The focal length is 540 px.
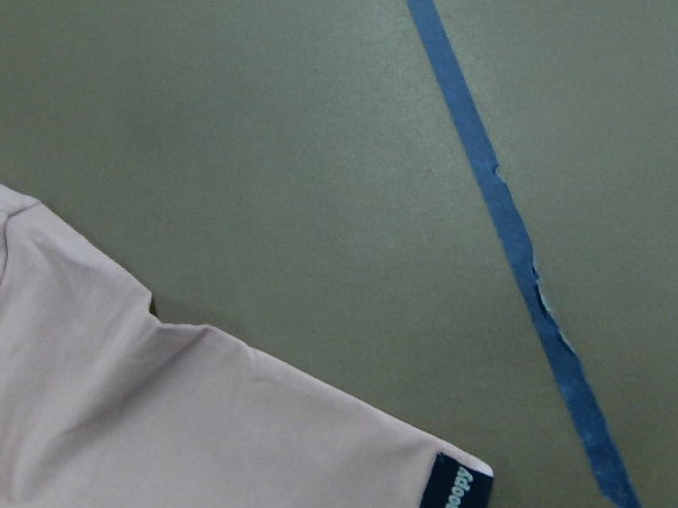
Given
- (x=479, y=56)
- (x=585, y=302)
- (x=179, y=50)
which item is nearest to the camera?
(x=585, y=302)

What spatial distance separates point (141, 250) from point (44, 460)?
8.3cm

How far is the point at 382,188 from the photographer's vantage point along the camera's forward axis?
0.680 ft

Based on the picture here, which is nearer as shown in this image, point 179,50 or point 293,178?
point 293,178

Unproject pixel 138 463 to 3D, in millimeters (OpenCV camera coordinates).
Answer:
(-72, 75, 195)

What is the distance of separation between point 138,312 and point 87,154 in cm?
7.5

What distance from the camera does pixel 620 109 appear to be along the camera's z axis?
19.9cm

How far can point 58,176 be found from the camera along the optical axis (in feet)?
0.759

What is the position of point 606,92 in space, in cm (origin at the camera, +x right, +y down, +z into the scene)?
(10.2, -6.2, 20.2)

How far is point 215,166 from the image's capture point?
0.220 meters

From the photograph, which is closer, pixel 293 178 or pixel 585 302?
pixel 585 302

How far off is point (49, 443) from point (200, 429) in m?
0.054

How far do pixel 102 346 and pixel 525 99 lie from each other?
187mm

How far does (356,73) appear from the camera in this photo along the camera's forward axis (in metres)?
0.220

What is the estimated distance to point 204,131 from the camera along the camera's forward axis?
0.225 m

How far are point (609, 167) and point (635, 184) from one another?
0.011 meters

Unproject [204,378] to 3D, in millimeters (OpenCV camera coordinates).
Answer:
(-50, 46, 202)

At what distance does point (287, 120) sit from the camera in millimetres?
220

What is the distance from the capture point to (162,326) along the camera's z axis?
0.209 m

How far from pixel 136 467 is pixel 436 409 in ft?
0.356

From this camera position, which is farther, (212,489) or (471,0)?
(471,0)

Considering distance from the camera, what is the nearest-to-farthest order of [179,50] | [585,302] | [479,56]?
[585,302] < [479,56] < [179,50]

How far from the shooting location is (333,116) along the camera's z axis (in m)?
0.217
